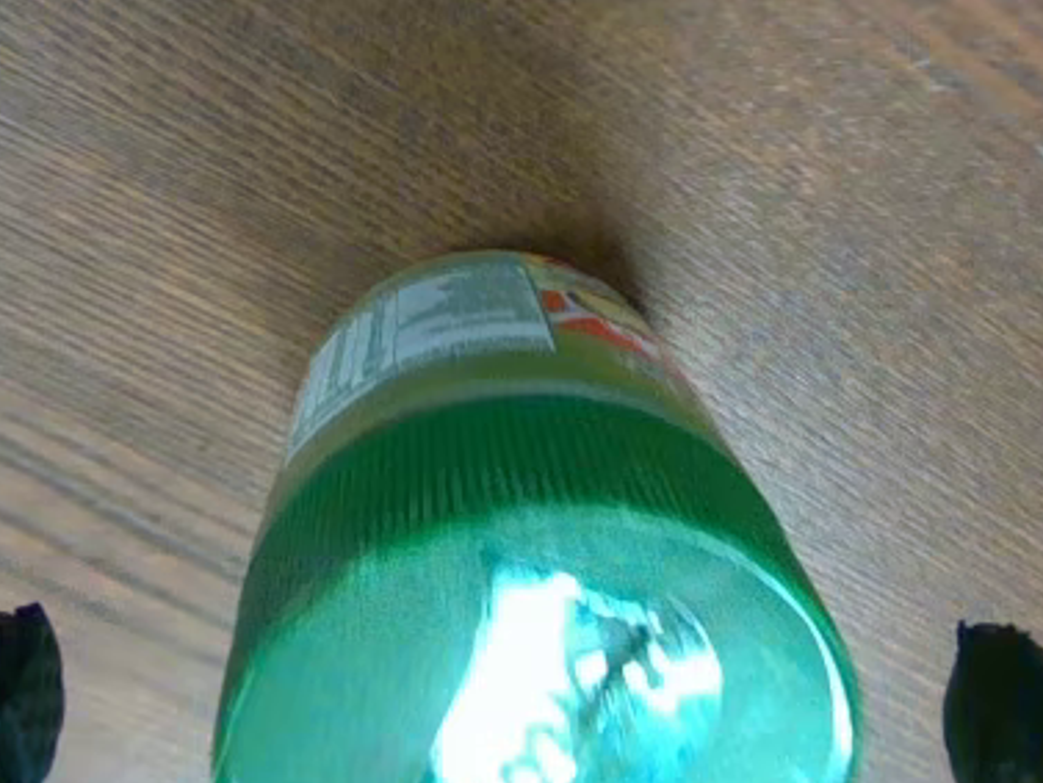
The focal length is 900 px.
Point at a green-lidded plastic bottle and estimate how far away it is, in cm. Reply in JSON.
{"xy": [538, 662], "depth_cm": 9.0}
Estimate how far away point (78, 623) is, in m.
0.177
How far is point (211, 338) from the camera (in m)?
0.158
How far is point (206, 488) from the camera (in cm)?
16.9
